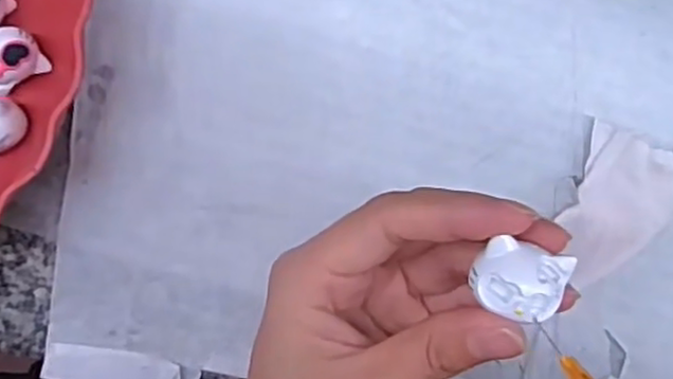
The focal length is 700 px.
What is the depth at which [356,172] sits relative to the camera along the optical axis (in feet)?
1.042

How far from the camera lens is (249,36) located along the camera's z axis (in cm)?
31.8

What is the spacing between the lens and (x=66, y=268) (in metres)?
0.320

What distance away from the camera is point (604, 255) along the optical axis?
0.310 meters

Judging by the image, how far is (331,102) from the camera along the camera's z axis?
0.319 m

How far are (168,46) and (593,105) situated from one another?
191mm

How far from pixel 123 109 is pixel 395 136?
11.6 cm

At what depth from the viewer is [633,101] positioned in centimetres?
31.7

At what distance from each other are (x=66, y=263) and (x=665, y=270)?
27.0 centimetres

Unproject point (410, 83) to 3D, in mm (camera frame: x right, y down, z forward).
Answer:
(35, -48, 318)

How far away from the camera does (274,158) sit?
0.319m

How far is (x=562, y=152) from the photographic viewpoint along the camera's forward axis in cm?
31.8

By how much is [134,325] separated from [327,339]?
5.69 inches

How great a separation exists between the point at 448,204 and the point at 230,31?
0.170 metres

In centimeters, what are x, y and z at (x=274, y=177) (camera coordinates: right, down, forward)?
(-2.5, -0.5, 31.8)

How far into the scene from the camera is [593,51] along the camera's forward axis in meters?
0.317

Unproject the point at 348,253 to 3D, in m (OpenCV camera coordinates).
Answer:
(0.004, 0.018, 0.196)

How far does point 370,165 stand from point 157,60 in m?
0.100
